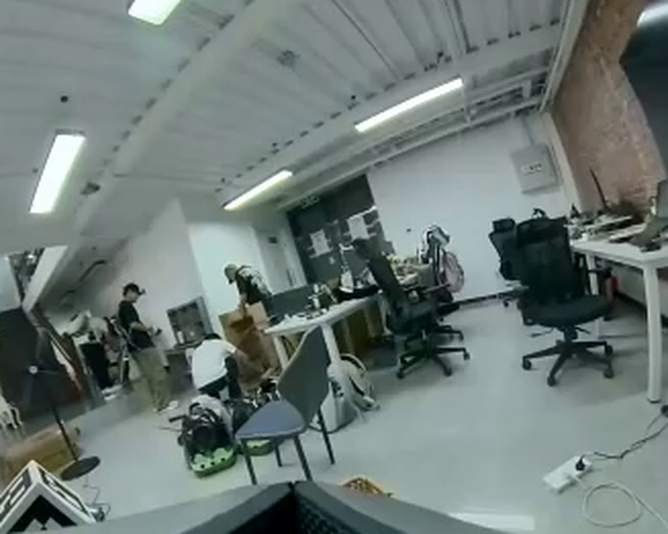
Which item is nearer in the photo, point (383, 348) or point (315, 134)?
point (383, 348)

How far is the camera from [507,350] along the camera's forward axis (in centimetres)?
232.8

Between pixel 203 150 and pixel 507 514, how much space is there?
380.4 cm

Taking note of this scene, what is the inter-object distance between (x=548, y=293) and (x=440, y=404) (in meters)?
1.054

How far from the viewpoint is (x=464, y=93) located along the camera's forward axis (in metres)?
3.388

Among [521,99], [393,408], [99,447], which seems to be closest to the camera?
[393,408]

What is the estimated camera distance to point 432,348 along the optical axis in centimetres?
251.3

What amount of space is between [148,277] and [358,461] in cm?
403.8

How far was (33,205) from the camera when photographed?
1.949 m

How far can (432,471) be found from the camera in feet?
3.943

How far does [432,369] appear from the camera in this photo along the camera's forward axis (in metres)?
2.424

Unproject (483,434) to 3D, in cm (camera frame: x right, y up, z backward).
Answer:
(78.8, -81.5, -136.5)

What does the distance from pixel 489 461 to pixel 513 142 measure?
4.139 metres

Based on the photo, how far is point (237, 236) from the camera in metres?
4.489

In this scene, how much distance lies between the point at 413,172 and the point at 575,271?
293.8 cm

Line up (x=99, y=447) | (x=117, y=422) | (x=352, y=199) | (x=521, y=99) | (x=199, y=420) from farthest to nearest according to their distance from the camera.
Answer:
(x=352, y=199) > (x=521, y=99) > (x=117, y=422) > (x=99, y=447) > (x=199, y=420)

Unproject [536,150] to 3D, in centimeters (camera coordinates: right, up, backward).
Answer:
(265.1, 161.1, -379.9)

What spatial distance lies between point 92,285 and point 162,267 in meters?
1.994

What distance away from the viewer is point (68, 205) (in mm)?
2864

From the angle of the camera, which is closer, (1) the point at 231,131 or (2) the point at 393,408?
(2) the point at 393,408

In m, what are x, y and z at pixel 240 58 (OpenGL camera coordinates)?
(-0.655, 1.604, -2.147)

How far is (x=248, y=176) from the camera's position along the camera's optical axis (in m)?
4.139

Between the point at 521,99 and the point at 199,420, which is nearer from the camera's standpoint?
the point at 199,420
